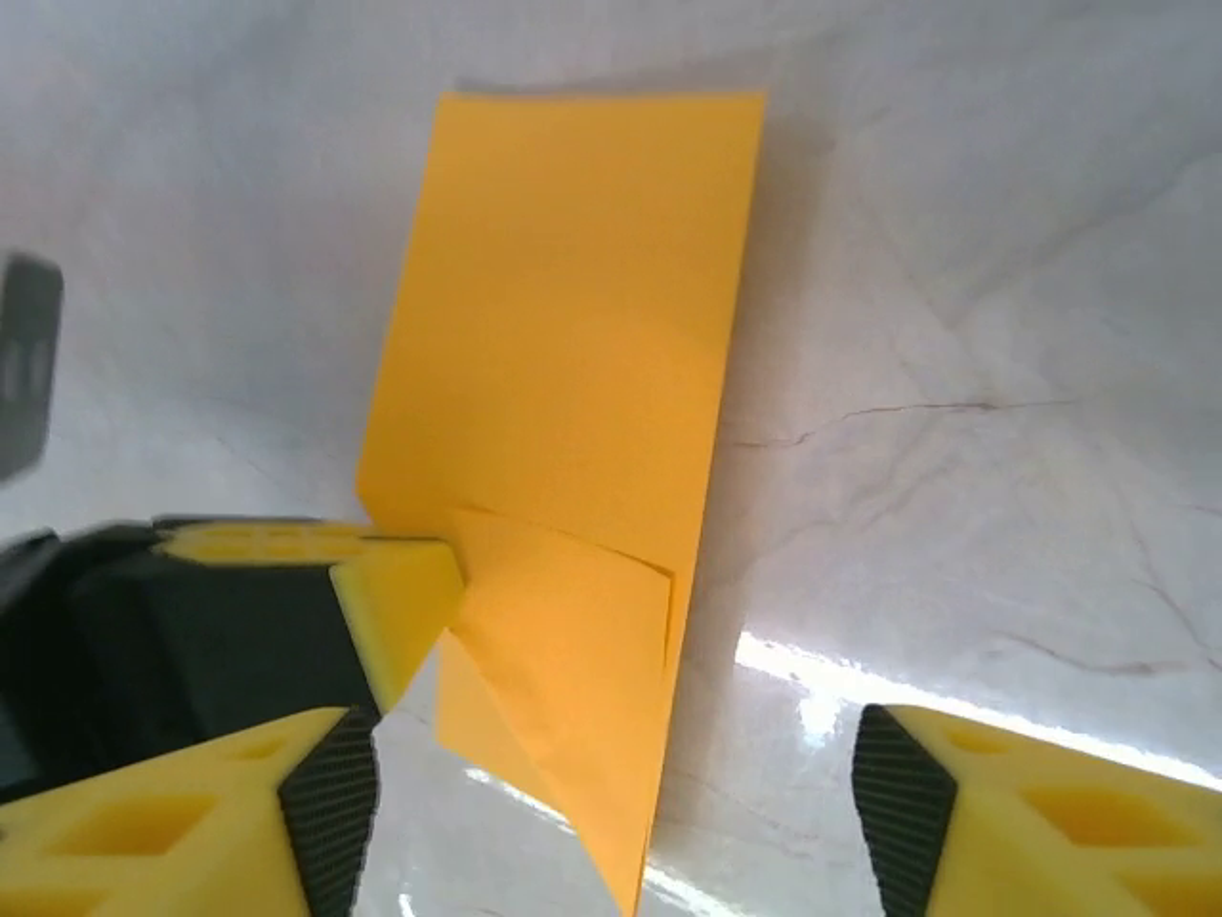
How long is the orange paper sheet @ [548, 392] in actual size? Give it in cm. 19.2
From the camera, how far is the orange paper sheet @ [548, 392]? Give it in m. 0.184
